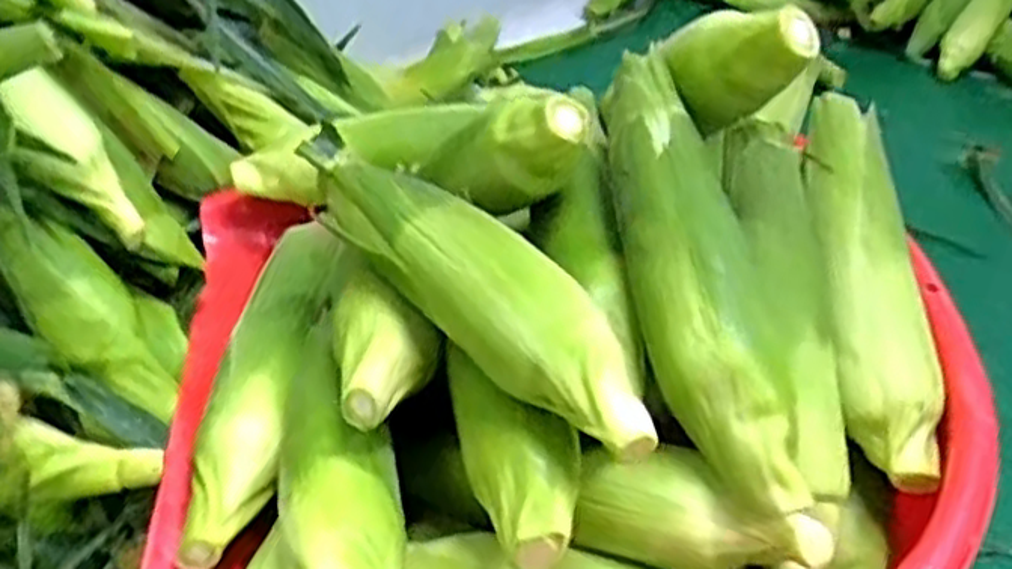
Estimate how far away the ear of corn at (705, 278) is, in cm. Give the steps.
Endpoints: (623, 55), (794, 568)
Actual size ~ 26.1 cm
Size in the image = sqrt((794 - 623)**2 + (568 - 55)**2) = 541 px
Focal length ~ 990 px
Distance = focal length * actual size / size in the image = 990 * 26.1 / 541 = 47.8 cm
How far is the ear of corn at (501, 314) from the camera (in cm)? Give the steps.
Endpoints: (311, 140), (657, 445)
Actual size ~ 21.5 cm
Size in the image = sqrt((657 - 311)**2 + (445 - 140)**2) = 461 px
Distance = focal length * actual size / size in the image = 990 * 21.5 / 461 = 46.2 cm
